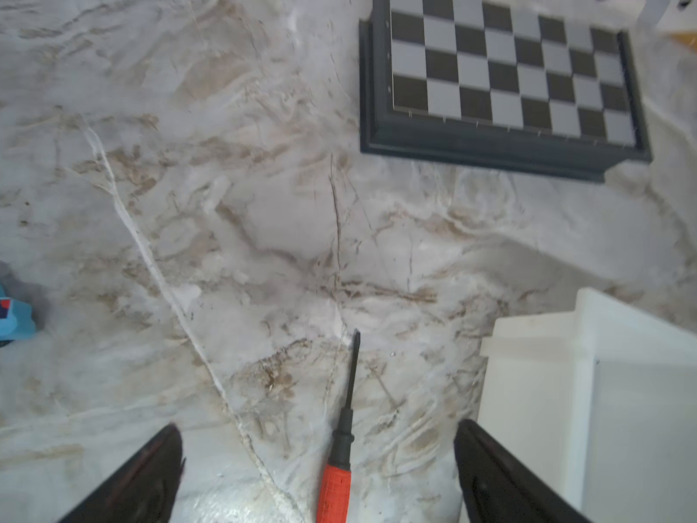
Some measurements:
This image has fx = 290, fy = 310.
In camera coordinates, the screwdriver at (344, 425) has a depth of 0.193 meters.
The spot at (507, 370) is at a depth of 0.215 meters.
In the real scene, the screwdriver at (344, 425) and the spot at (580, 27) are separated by 0.374 meters, point to point.
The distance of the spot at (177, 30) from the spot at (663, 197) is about 0.477 meters.
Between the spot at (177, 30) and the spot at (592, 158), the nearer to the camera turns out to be the spot at (177, 30).
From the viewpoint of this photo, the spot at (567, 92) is 0.272 meters away.
